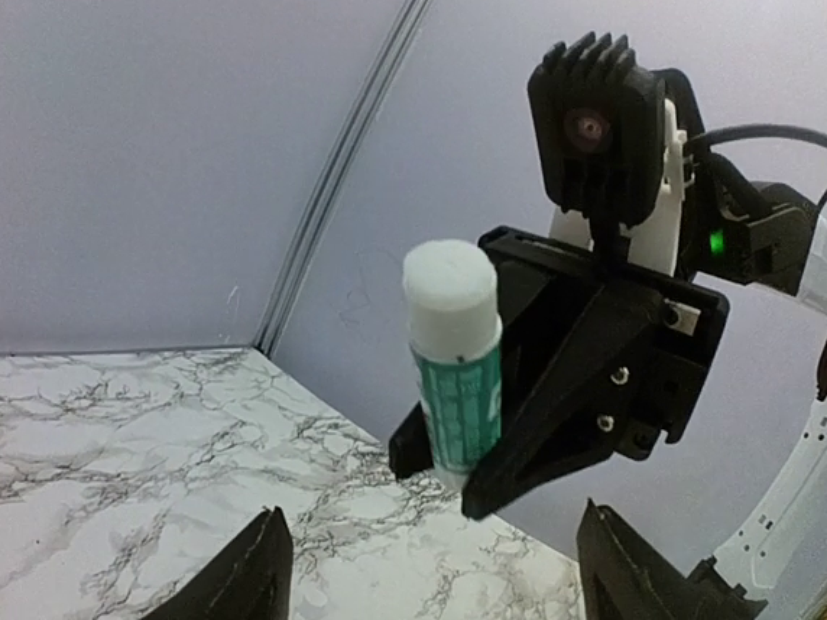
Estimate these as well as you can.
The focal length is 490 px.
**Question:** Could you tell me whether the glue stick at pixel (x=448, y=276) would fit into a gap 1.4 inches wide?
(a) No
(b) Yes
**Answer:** b

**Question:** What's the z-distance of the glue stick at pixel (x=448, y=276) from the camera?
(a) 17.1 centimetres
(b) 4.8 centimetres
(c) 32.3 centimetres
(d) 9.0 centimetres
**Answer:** d

